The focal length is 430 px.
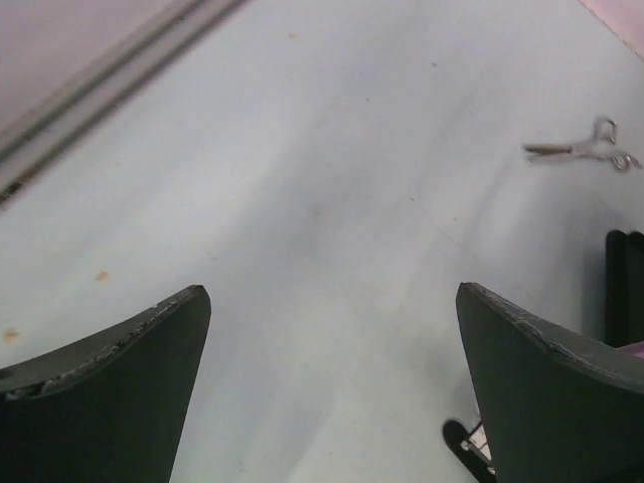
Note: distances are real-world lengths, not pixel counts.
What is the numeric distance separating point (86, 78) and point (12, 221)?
0.148 metres

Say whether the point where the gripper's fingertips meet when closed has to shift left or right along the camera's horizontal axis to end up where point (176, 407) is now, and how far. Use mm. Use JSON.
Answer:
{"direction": "left", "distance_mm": 44}

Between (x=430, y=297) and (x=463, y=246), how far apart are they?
0.205 feet

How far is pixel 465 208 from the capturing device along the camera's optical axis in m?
0.413

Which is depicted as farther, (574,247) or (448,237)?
(574,247)

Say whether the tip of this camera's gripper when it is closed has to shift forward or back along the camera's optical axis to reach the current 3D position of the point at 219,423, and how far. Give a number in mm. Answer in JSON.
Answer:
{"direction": "forward", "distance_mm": 160}

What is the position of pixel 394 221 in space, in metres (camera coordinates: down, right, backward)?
(-0.018, 0.066, -0.388)

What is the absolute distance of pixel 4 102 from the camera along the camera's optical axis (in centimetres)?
33.9

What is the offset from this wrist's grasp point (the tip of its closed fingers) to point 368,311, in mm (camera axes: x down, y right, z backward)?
(39, 36, -212)

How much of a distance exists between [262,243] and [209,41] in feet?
0.613

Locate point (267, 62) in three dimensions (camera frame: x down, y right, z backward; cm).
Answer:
(-16.2, -4.9, -39.3)

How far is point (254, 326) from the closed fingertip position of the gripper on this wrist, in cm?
19.7

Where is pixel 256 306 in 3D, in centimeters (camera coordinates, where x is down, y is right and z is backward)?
(5.0, -5.1, -33.7)

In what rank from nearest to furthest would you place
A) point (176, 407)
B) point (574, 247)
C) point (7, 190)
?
point (176, 407)
point (7, 190)
point (574, 247)

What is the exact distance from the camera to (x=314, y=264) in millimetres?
358

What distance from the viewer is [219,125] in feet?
1.201

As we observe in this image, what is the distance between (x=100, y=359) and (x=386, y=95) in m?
0.389

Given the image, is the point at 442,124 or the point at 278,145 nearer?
the point at 278,145

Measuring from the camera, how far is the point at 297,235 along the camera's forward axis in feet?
1.182

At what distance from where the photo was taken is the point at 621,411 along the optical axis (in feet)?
0.205

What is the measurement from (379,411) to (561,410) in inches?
11.13

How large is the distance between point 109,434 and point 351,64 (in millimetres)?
399

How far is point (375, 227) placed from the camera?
0.382 metres

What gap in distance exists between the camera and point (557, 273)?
424 mm

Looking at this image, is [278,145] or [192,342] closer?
[192,342]

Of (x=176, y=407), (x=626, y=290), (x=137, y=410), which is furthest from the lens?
(x=626, y=290)

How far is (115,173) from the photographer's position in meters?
0.334
